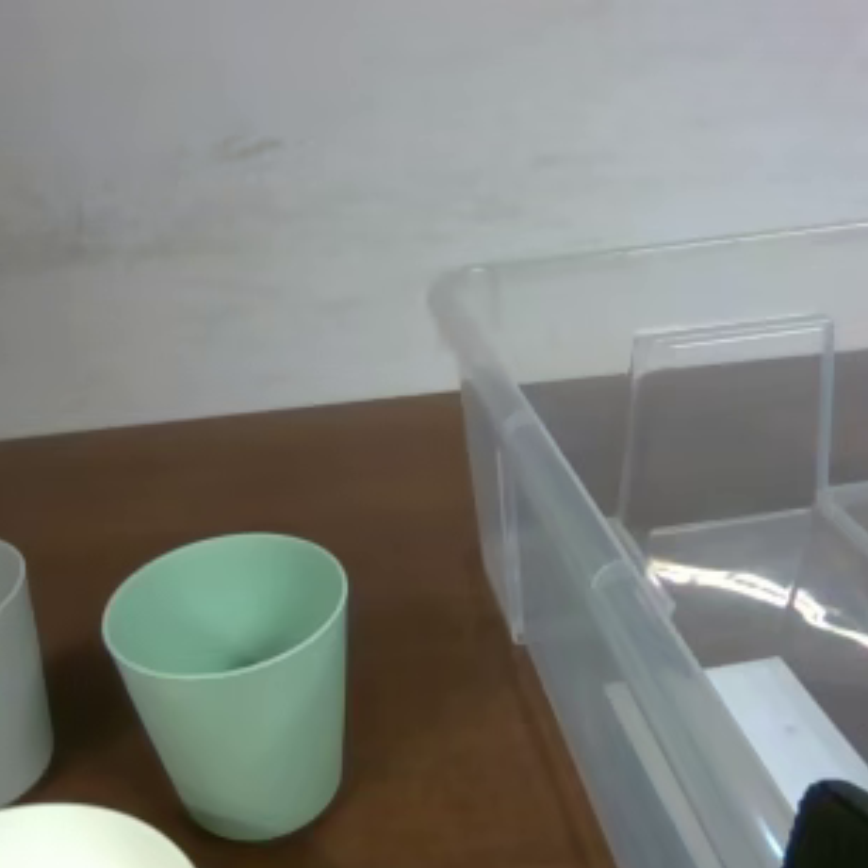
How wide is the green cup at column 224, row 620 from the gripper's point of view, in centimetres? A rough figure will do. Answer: 7
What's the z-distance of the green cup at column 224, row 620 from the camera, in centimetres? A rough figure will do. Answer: 34
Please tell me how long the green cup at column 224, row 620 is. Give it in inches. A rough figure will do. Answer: 4
